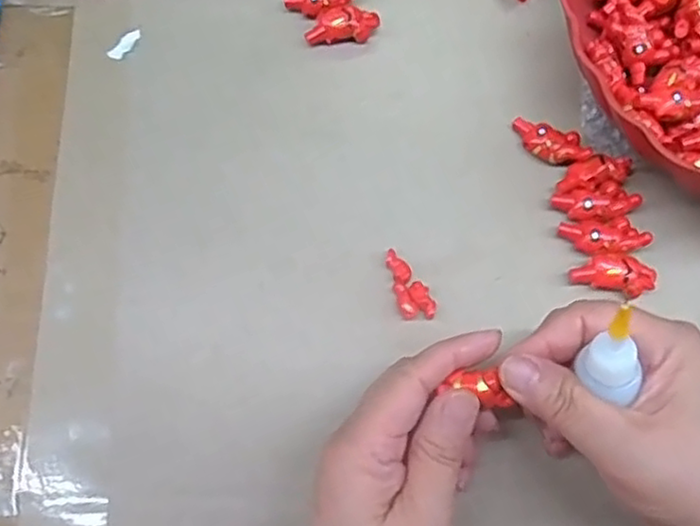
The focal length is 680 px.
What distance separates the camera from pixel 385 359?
0.314 meters

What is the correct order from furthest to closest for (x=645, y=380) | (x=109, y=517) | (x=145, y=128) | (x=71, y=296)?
(x=145, y=128) → (x=71, y=296) → (x=109, y=517) → (x=645, y=380)

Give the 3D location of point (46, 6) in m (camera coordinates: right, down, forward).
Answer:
(-0.170, -0.144, 0.392)

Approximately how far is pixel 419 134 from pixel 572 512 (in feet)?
0.653

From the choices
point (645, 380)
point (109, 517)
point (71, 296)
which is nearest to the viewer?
point (645, 380)

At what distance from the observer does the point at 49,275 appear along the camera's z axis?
1.098ft

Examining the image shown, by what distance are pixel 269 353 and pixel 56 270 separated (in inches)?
4.45

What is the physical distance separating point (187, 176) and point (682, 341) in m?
0.244

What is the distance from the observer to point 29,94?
0.371 meters

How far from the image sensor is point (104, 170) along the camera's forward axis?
35.5 cm

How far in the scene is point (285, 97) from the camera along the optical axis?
0.368m

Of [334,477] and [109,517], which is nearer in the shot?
[334,477]

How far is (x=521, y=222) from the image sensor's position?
340mm

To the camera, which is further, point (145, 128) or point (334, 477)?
point (145, 128)

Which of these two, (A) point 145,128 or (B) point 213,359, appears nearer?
(B) point 213,359

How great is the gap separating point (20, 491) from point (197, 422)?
0.261ft

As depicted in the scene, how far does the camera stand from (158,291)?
330mm

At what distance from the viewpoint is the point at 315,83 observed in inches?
14.59

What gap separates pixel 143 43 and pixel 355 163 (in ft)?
0.454

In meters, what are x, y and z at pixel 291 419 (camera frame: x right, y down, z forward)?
(-0.026, 0.070, 0.303)

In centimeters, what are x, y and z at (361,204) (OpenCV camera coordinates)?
(0.6, -3.0, 34.7)

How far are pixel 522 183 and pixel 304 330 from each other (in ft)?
0.448

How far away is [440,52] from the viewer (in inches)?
14.81
